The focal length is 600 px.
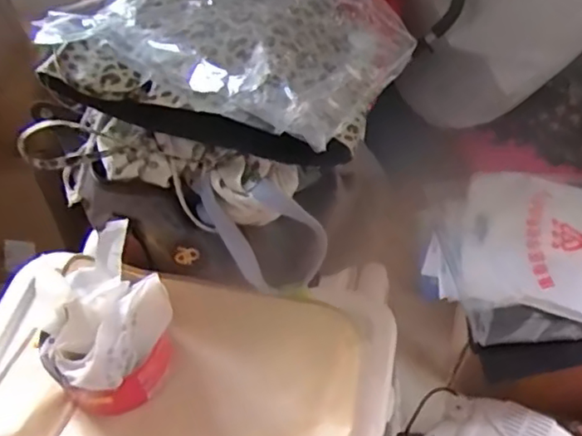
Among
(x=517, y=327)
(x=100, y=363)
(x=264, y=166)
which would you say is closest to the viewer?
(x=100, y=363)

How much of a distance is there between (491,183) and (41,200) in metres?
1.195

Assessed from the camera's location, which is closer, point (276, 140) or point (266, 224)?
point (276, 140)

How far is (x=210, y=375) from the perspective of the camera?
72.8 centimetres

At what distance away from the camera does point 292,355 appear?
2.327 ft

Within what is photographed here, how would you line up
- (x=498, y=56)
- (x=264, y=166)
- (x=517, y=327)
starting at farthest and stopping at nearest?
(x=498, y=56)
(x=517, y=327)
(x=264, y=166)

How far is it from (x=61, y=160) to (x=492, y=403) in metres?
0.816

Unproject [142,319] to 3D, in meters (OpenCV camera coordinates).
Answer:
(-0.167, 0.115, 0.693)

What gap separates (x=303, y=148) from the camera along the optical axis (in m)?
0.645

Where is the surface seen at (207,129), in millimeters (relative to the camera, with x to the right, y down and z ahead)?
(-97, -105, 713)

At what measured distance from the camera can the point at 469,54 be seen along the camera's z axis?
3.705 ft

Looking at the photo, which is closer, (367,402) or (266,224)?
(367,402)

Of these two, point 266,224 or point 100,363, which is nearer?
point 100,363

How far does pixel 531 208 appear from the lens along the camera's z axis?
43.03 inches

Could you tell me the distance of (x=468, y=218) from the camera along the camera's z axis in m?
1.050

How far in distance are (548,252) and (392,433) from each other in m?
0.481

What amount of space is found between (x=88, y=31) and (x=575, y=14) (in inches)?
32.78

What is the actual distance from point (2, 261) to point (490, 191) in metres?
1.381

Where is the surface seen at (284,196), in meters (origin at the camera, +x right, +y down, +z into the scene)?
(-0.007, -0.026, 0.719)

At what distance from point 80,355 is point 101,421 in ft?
0.411

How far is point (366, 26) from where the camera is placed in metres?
0.806

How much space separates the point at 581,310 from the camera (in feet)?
3.175

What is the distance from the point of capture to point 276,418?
694mm
